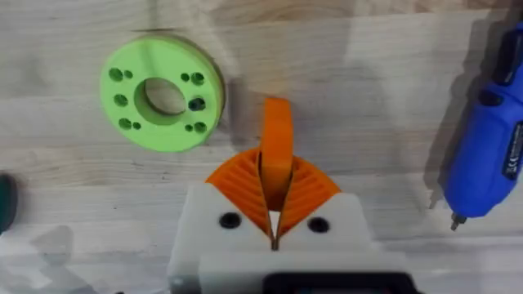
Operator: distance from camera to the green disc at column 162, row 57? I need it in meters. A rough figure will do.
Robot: approximately 0.20 meters
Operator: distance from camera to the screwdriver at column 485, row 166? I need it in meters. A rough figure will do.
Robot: approximately 0.22 meters
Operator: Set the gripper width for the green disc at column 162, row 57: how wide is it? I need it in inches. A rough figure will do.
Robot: approximately 3 inches
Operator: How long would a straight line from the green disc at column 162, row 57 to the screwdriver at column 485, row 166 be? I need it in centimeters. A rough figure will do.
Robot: approximately 25 centimeters
